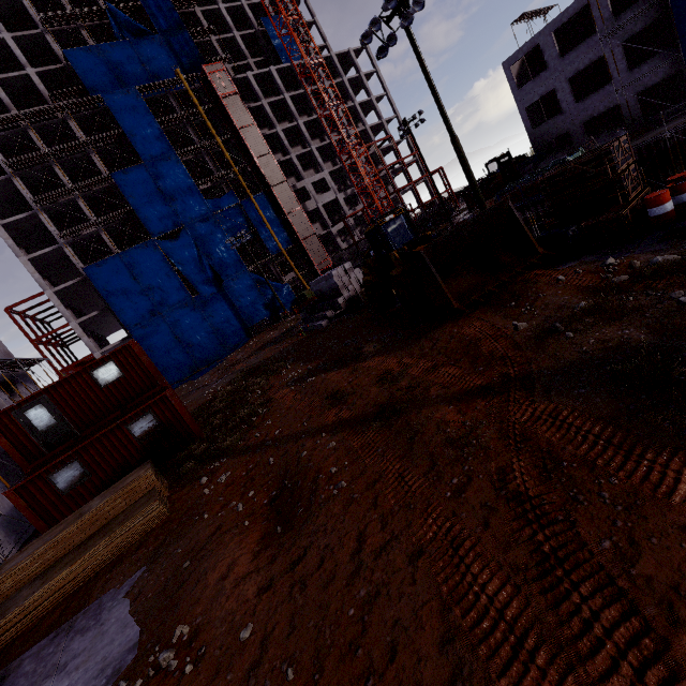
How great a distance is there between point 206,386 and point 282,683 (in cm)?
2673

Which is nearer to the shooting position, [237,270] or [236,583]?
[236,583]

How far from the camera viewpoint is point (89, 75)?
4153 centimetres

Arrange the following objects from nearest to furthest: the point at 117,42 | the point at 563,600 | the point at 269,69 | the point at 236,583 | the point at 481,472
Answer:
the point at 563,600
the point at 481,472
the point at 236,583
the point at 117,42
the point at 269,69

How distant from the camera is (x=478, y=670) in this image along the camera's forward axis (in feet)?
10.7

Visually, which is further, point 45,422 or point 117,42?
point 117,42

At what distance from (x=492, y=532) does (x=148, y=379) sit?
16.3m

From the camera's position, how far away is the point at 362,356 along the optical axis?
13.7 m

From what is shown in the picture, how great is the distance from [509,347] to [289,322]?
103 ft

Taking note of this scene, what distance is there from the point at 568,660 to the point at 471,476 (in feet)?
8.11

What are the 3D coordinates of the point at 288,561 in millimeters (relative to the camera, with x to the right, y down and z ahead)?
(-915, 3689, 5801)

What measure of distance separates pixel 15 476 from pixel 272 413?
20.8 metres

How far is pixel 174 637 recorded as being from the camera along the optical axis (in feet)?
17.8

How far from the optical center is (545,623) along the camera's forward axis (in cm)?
331

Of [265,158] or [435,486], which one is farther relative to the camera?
[265,158]

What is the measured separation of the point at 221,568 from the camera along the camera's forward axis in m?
6.25

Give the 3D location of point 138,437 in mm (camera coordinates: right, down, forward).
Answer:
(-8223, 3820, 13812)

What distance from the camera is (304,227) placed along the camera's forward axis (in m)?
48.9

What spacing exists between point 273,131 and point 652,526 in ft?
193

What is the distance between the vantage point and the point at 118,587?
766 centimetres

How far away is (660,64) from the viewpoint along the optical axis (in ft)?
83.2

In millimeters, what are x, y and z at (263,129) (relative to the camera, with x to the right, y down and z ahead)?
(-12506, -33490, 53719)

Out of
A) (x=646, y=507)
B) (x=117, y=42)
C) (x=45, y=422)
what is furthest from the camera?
(x=117, y=42)
